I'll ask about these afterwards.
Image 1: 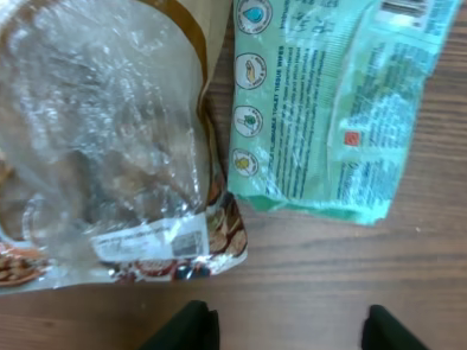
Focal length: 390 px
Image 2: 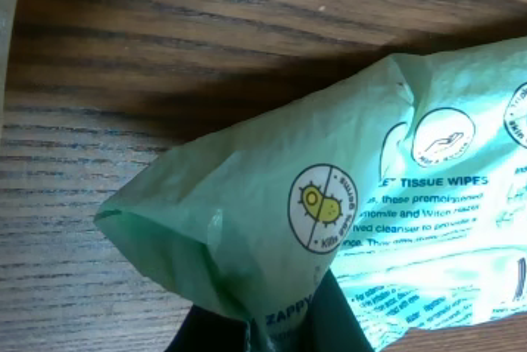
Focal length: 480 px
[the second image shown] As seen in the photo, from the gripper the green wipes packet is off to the right.
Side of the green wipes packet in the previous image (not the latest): right.
